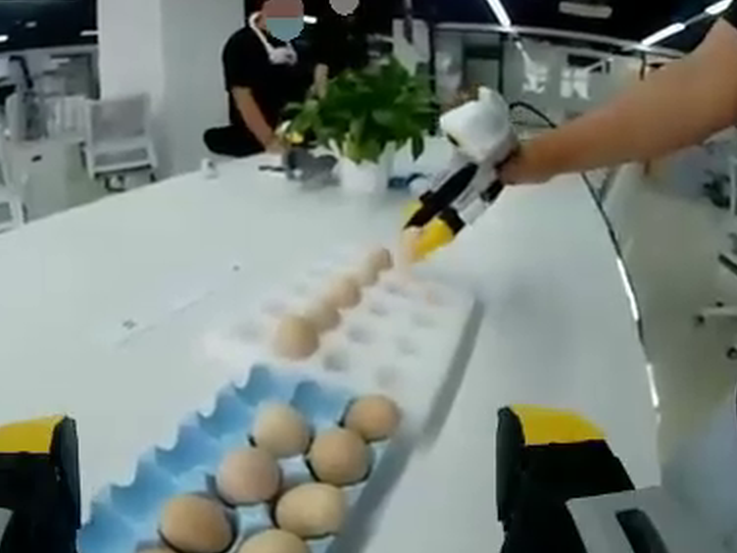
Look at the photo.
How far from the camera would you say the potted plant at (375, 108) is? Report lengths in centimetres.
Close to 86 cm.
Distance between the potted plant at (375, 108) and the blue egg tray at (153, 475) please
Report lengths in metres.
Around 0.82 m, point to point.
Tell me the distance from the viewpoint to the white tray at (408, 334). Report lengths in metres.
0.43 m or so.
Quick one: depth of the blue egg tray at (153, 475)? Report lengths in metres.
Estimated at 0.24 m.
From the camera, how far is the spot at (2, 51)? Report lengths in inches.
137 in, roughly.
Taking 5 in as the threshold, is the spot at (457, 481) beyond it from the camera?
Yes
